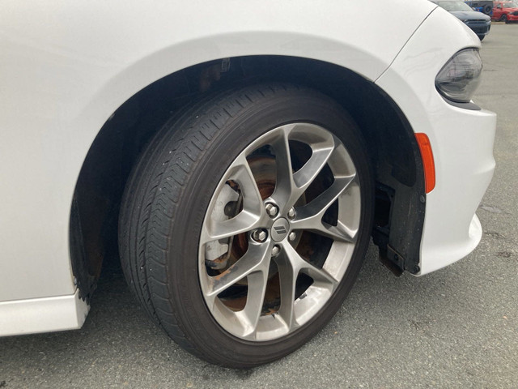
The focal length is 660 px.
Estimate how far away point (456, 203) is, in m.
1.78
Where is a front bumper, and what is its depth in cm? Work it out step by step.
Position in the image: (447, 140)
Edges: (430, 16), (461, 257)
Apparent span = √((461 − 430)² + (257 − 16)²) = 243 px
Physical span ≈ 62.8 cm
Depth = focal length × physical span ÷ apparent span = 660 × 62.8 ÷ 243 = 170.6 cm
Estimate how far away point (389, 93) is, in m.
1.61
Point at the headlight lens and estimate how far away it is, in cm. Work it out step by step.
Position in the image: (460, 76)
Edges: (447, 98), (476, 49)
Apparent span = √((476 − 447)² + (98 − 49)²) = 57 px
Physical span ≈ 14.5 cm
Depth = focal length × physical span ÷ apparent span = 660 × 14.5 ÷ 57 = 167.9 cm
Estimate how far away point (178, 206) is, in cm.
150.2
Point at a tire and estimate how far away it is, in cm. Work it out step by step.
Position in the image: (252, 223)
Edges: (189, 352), (308, 89)
Apparent span = √((308 − 189)² + (352 − 89)²) = 289 px
Physical span ≈ 71.5 cm
Depth = focal length × physical span ÷ apparent span = 660 × 71.5 ÷ 289 = 163.3 cm
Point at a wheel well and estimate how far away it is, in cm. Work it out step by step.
Position in the image: (225, 75)
Edges: (82, 168), (414, 141)
Apparent span = √((414 − 82)² + (168 − 141)²) = 333 px
Physical span ≈ 85.9 cm
Depth = focal length × physical span ÷ apparent span = 660 × 85.9 ÷ 333 = 170.3 cm
